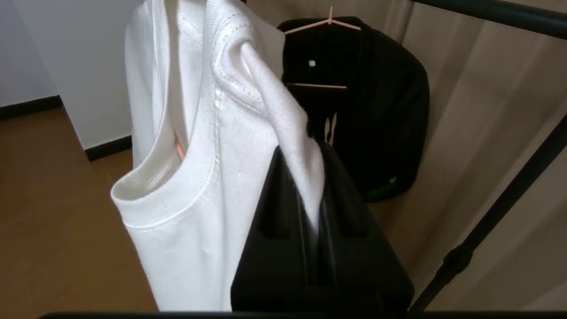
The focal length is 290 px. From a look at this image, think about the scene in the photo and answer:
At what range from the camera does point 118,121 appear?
1.67m

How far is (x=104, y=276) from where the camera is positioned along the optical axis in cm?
120.3

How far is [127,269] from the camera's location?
48.41 inches

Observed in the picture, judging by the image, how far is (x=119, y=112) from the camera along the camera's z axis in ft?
5.37

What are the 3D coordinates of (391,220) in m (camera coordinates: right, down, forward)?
(0.438, 0.234, 1.134)

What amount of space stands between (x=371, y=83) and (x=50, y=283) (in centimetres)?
146.0

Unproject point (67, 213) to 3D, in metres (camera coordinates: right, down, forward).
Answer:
(-1.097, 0.267, 1.437)

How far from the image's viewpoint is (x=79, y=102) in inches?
58.63

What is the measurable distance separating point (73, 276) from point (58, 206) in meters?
0.47

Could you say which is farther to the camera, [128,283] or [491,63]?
[128,283]

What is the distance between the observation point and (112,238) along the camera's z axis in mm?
1342

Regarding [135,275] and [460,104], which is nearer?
[460,104]

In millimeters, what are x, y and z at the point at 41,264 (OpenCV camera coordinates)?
(-1065, 454, 1238)

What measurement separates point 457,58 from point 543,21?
1.290 ft

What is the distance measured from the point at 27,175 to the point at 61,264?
742 millimetres

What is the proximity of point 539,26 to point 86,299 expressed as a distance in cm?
152.4

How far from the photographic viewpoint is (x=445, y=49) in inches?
26.10

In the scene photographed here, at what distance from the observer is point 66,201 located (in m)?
1.49

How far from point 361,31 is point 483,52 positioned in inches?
10.79

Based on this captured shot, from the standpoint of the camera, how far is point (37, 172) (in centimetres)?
164.0
